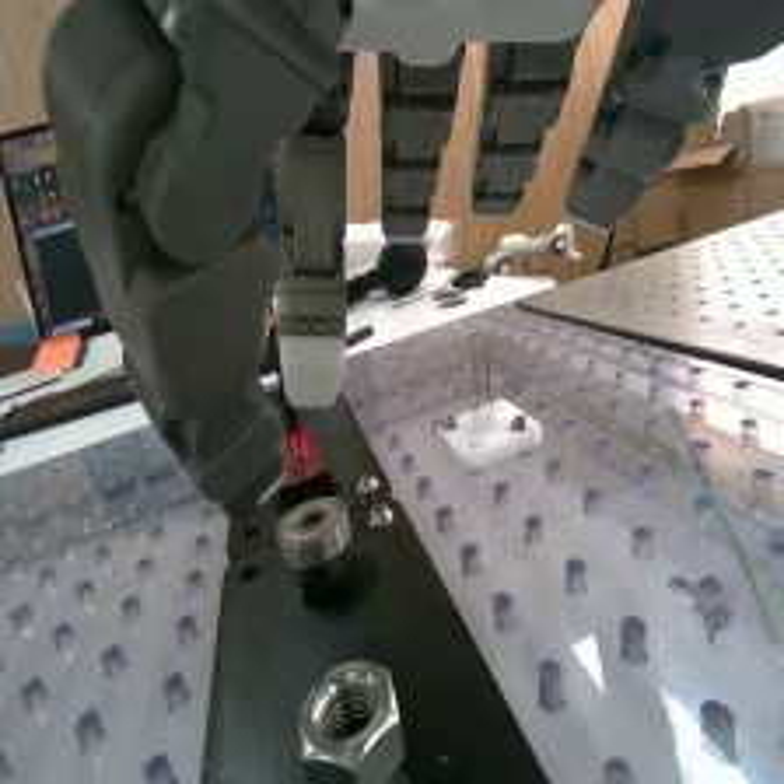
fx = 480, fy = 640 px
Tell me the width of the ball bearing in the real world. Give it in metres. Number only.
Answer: 0.023
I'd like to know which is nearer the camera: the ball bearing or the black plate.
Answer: black plate
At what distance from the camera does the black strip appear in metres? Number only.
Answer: 0.123
